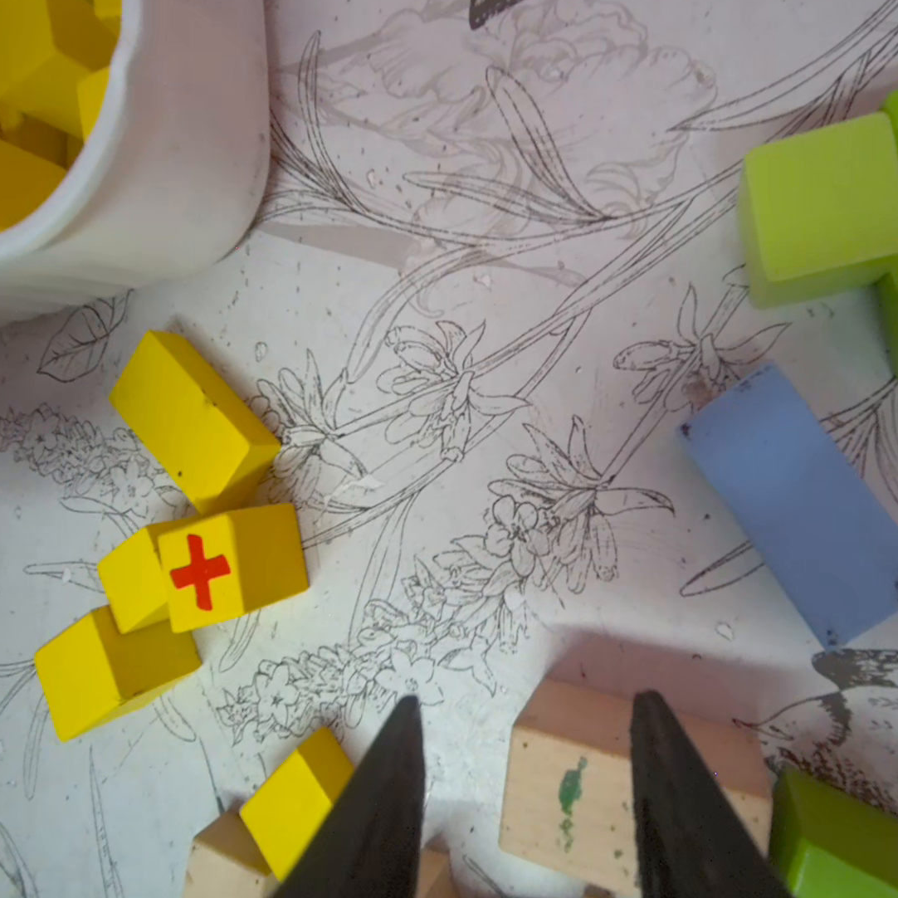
1. Sweeping across the image from its left edge, which of the blue block located at (847, 567) or the yellow cube located at (105, 671) would the gripper draw level with first?
the yellow cube
2. Shove the blue block located at (847, 567) toward the yellow cube located at (105, 671): does it go left or right in this picture?
left
